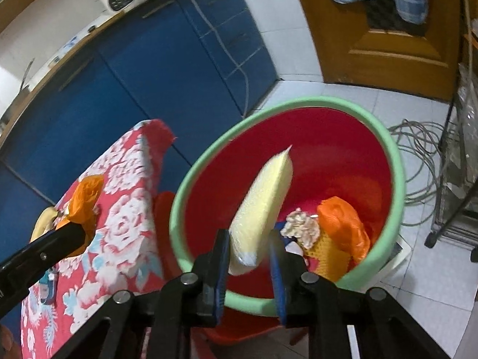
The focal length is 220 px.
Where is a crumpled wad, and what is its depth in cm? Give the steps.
Position in the image: (301, 227)
Endpoints: (296, 238), (309, 215)
Apparent size = √((309 - 296)² + (238 - 215)²) = 26 px
True size ≈ 4.5 cm
Depth = focal length · true size / apparent size = 220 · 4.5 / 26 = 38.1 cm
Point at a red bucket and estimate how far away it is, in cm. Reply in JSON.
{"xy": [287, 109], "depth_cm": 28.0}
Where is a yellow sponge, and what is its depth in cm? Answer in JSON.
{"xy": [265, 203], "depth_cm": 12.9}
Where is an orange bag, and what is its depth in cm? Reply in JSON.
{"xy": [345, 225], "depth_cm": 34.6}
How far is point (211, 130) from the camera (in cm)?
100.3
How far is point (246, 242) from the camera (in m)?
0.120
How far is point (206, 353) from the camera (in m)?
0.188
